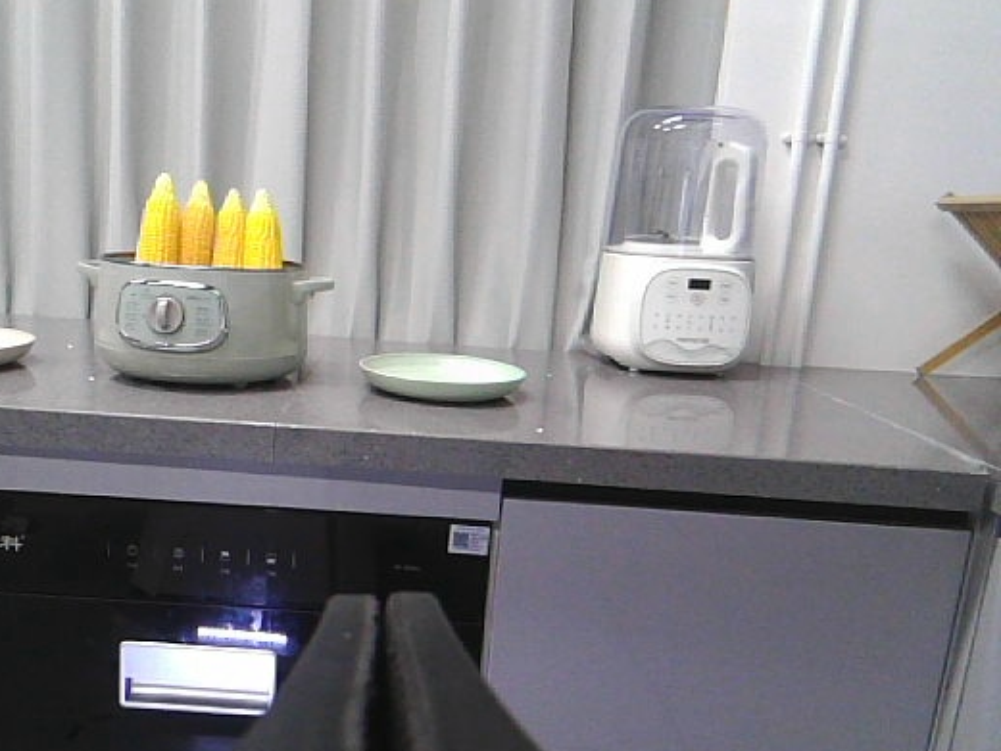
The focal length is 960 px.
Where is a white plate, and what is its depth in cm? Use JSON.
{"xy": [498, 379], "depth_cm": 107.4}
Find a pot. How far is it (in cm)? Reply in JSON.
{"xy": [183, 323], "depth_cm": 101.4}
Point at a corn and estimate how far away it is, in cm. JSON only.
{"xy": [158, 246], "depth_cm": 114.0}
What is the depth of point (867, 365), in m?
1.540
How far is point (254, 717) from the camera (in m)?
1.023
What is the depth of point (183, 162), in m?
1.507
